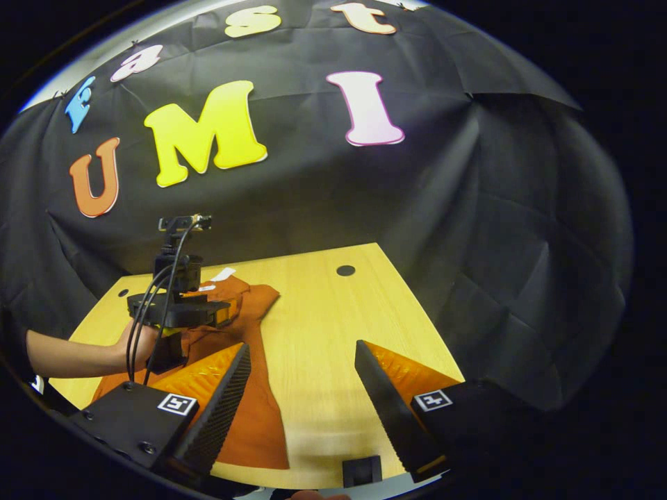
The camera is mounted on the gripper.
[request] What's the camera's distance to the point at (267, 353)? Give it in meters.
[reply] Somewhere near 0.375 meters.
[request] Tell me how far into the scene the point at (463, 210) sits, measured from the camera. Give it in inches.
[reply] Maybe 27.2 inches.
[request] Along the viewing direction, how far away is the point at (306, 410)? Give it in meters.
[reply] 0.260 meters.
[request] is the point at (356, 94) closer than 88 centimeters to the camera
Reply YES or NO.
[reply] YES
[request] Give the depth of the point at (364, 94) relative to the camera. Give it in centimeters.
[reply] Its depth is about 48.0 centimeters.
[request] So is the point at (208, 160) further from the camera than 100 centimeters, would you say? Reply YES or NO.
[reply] NO
